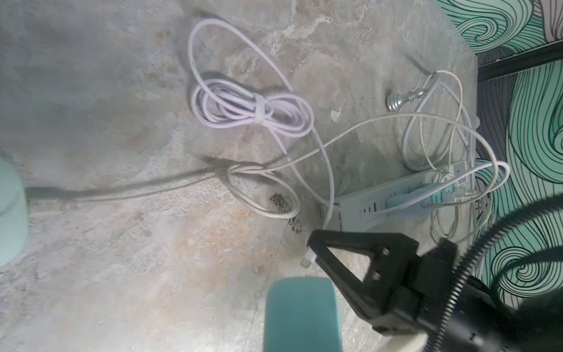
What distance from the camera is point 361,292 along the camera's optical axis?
0.693ft

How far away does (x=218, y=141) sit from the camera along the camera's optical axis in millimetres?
265

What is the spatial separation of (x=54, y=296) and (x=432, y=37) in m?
0.672

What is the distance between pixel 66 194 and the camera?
195 millimetres

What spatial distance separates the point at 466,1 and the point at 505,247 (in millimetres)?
550

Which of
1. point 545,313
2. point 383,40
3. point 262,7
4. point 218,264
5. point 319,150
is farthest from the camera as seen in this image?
point 383,40

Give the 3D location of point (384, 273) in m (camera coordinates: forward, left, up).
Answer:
(0.213, -0.081, -0.072)

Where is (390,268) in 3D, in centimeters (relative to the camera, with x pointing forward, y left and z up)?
(21.3, -8.6, -6.9)

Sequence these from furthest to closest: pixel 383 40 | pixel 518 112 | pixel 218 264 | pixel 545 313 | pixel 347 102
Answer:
pixel 518 112 > pixel 383 40 > pixel 347 102 > pixel 218 264 > pixel 545 313

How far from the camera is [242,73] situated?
286mm

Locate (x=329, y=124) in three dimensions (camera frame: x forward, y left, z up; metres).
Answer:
(0.361, -0.061, 0.058)

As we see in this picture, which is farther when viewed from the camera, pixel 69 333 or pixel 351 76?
pixel 351 76

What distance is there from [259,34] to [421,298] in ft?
0.879

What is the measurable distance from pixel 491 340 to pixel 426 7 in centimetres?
56.9

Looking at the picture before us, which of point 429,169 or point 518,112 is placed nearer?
point 429,169

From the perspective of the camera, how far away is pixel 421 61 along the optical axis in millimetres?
535

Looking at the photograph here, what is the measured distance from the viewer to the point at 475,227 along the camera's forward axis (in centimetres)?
67.8

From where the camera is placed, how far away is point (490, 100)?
777 millimetres

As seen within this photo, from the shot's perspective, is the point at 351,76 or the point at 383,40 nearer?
the point at 351,76

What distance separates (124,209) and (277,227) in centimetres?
14.1

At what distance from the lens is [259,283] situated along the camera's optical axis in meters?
0.279

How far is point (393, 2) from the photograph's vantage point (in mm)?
482

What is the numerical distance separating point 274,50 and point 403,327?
27.2 centimetres
